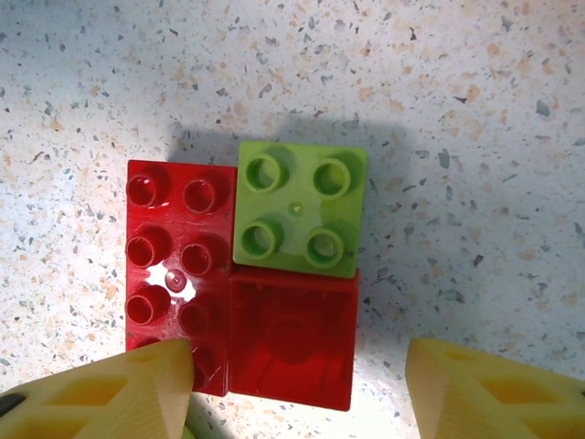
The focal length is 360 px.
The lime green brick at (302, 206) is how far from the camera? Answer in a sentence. That's 87 millimeters.
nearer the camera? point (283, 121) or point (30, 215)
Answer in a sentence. Pretty sure it's point (283, 121).
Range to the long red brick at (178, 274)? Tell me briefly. Roughly 97 millimeters.
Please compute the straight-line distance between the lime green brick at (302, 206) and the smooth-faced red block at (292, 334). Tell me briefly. Just about 32 millimeters.
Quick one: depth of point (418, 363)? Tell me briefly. About 85 millimeters from the camera.
